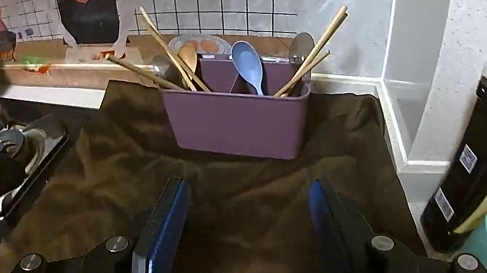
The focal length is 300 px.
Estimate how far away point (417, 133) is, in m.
0.299
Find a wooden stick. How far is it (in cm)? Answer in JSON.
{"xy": [158, 80], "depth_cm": 37.9}
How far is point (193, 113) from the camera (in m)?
0.385
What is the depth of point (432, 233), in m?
0.274
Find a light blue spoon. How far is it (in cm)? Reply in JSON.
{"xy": [246, 60], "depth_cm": 39.9}
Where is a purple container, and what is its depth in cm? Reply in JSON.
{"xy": [232, 120], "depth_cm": 37.8}
